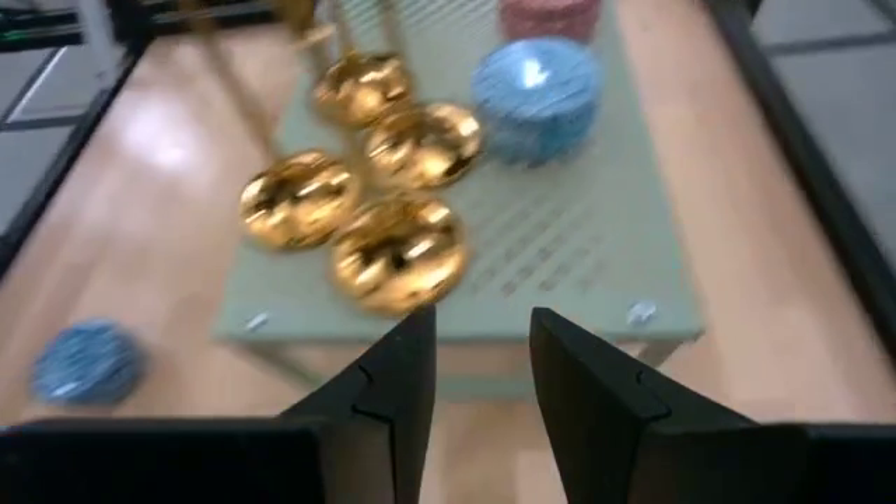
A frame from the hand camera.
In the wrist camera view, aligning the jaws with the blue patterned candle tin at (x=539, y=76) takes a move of 3.4 cm to the right and 5.7 cm up.
